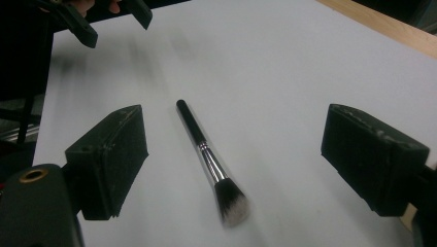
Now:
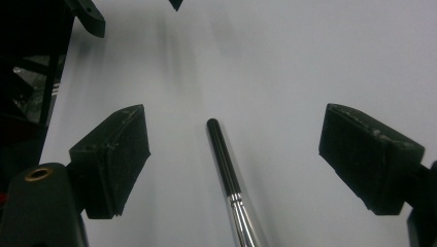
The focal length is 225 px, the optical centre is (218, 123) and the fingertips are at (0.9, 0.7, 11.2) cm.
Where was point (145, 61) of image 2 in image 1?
[122, 70]
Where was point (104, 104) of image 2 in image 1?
[91, 104]
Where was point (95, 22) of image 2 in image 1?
[90, 36]
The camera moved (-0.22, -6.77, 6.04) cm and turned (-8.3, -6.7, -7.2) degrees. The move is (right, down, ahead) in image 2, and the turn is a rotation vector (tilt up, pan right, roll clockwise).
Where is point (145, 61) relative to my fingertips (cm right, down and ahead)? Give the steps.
Match in image 1: (122, 70)
Lens distortion: small
With the camera's turn undone = (122, 70) rotated by (8.3, 6.7, 7.2) degrees = (157, 27)
Shift in y = 27 - 61 = -34 px
Pixels from centre = 27 - 123 = -96 px
Depth = (focal length × move down - pixels from centre × move ahead) / shift = (225 × (-6.77) - (-96) × 6.04) / (-34) = (-1523.25 - (-579.84)) / (-34) = -943.41 / (-34) = 27.7 cm
Right of the camera = (x - centre x) × depth / focal length = (145 - 218) × 27.7 / 225 = -9.0 cm
Down from the camera = (y - centre y) × depth / focal length = (61 - 123) × 27.7 / 225 = -7.6 cm
Offset = (right, down, depth) - fingertips = (-9.0, -7.6, 27.7) - (0.9, 0.7, 11.2) = (-9.9, -8.3, 16.5) cm
Between the fingers? no
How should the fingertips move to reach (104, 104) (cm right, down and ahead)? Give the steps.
Match in image 1: (91, 104)
Lens distortion: small
With the camera's turn undone = (91, 104) rotated by (8.3, 6.7, 7.2) degrees = (126, 59)
Shift in y = 59 - 104 = -45 px
Pixels from centre = 59 - 123 = -64 px
Depth = (focal length × move down - pixels from centre × move ahead) / shift = (225 × (-6.77) - (-64) × 6.04) / (-45) = (-1523.25 - (-386.56)) / (-45) = -1136.69 / (-45) = 25.3 cm
Right of the camera = (x - centre x) × depth / focal length = (104 - 218) × 25.3 / 225 = -12.8 cm
Down from the camera = (y - centre y) × depth / focal length = (104 - 123) × 25.3 / 225 = -2.1 cm
Offset = (right, down, depth) - fingertips = (-12.8, -2.1, 25.3) - (0.9, 0.7, 11.2) = (-13.7, -2.8, 14.1) cm
Between the fingers? no
